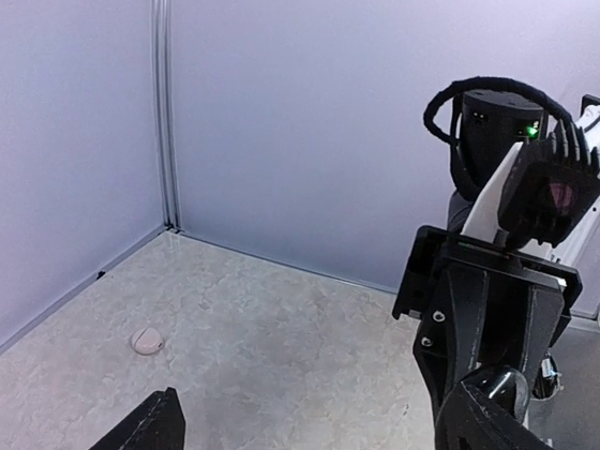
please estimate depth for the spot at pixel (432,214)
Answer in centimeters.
68 centimeters
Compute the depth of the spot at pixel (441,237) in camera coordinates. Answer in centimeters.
19 centimeters
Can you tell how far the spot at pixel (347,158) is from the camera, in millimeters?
695 millimeters
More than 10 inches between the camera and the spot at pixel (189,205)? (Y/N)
Y
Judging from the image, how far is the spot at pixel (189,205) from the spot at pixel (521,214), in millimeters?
844 millimeters
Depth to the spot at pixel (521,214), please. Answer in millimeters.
140 millimeters
